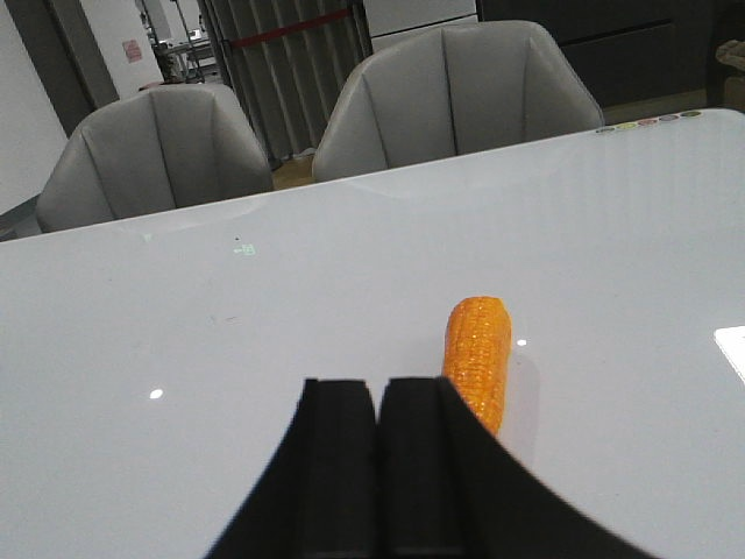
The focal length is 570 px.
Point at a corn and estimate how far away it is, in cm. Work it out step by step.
Position in the image: (480, 326)
Endpoints: (443, 360), (506, 367)
Size in the image = √((506 − 443)² + (367 − 360)²) = 63 px
True size ≈ 3.9 cm
Distance from the camera = focal length × true size ÷ size in the image = 570 × 3.9 ÷ 63 = 35.3 cm
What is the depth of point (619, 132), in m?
0.805
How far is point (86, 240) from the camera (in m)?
0.917
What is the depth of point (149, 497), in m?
0.371
